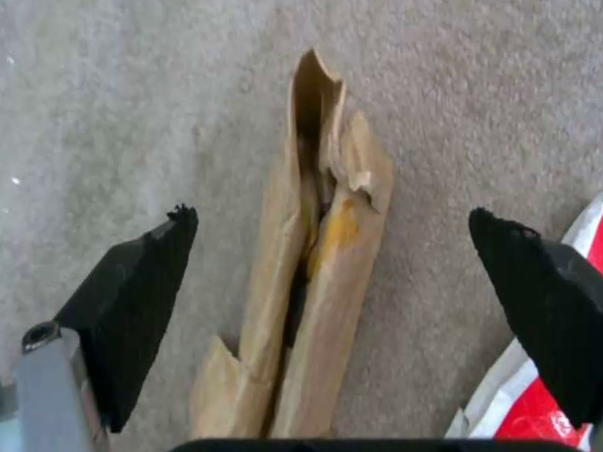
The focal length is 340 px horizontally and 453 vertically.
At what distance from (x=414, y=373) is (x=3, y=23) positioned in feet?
0.977

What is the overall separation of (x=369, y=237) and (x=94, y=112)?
175mm

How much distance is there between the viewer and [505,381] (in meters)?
0.141

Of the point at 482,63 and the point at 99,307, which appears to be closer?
the point at 99,307

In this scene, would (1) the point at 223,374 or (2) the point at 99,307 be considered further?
(1) the point at 223,374

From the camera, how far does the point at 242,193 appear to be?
0.185 metres

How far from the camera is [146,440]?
181 mm

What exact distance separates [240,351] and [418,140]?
12.0 cm

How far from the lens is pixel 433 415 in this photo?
0.526ft

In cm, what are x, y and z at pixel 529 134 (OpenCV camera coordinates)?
(11.5, -3.4, 16.5)

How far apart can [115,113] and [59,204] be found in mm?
53

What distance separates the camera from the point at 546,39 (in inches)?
6.60

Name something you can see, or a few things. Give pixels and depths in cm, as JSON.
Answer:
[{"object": "red-and-white packet", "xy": [597, 247], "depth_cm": 14.2}, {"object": "crumpled brown paper bag", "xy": [313, 275], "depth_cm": 13.5}, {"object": "floor", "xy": [113, 76], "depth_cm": 20.4}]

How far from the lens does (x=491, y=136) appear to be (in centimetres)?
16.7

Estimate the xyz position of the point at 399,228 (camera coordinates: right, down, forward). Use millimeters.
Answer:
(50, 1, 171)

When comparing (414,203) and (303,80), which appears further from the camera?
(414,203)

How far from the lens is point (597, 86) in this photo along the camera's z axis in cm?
16.2

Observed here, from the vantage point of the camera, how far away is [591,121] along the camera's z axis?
6.33 inches
